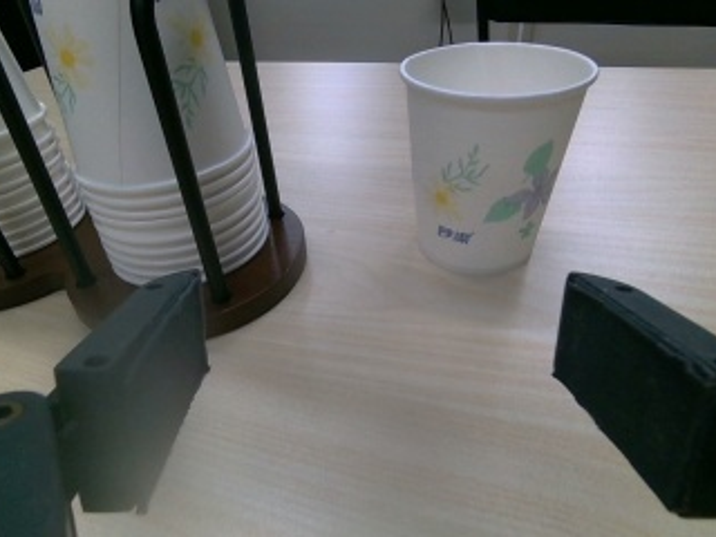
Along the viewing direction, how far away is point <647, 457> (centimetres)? About 7.6 centimetres.
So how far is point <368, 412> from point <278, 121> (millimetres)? About 279 millimetres.
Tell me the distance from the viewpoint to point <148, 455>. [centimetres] About 7.1 centimetres.
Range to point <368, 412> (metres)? About 0.156 metres.
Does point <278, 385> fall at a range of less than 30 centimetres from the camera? Yes.
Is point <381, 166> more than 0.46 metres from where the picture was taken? No.
